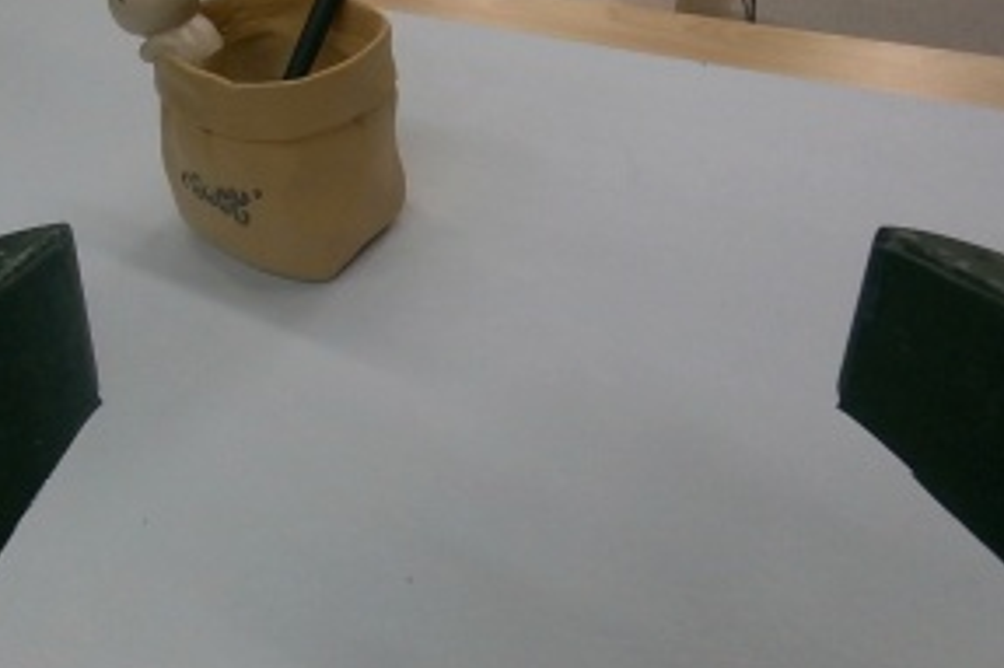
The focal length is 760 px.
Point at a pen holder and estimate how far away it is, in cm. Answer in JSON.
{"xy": [285, 173], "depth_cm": 23.2}
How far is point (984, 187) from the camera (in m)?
0.281
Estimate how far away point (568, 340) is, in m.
0.237
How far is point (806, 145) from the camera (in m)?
0.311
